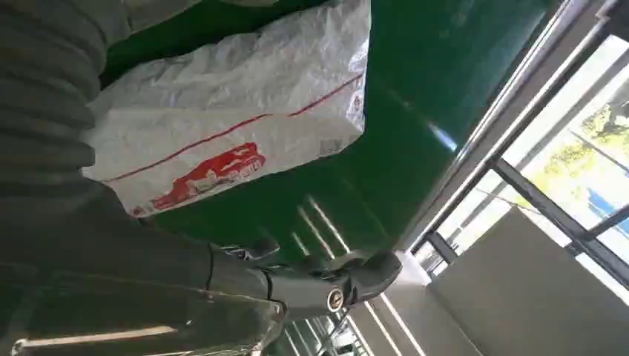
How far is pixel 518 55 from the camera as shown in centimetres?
62.1

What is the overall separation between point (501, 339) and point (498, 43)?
278.6cm

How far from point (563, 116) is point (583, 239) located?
864 millimetres

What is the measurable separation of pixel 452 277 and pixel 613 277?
106.7 cm

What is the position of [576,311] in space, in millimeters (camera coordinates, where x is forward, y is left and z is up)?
(2184, -1799, -901)

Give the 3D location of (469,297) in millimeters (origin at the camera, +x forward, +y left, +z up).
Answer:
(2739, -1324, -1011)

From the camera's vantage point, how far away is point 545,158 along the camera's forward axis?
2358mm

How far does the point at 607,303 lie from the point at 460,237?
1104mm

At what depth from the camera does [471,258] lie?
8.839 feet

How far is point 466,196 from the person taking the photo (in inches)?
114.41

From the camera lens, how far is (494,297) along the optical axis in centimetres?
257.9

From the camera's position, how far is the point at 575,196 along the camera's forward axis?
223.8 centimetres

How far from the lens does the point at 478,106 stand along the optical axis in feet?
2.256

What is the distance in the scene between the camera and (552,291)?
227.7cm

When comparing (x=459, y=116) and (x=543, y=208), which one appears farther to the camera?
(x=543, y=208)

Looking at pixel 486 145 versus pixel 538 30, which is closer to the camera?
pixel 538 30

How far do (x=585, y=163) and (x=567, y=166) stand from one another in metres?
0.110

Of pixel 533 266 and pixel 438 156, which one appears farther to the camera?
pixel 533 266

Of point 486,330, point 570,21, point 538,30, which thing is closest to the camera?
point 538,30

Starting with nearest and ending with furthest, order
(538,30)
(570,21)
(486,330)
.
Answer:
(538,30)
(570,21)
(486,330)

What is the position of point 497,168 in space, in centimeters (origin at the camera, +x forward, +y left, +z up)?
(264.4, -151.1, 9.6)

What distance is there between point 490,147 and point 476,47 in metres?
2.142

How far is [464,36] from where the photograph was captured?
503 mm
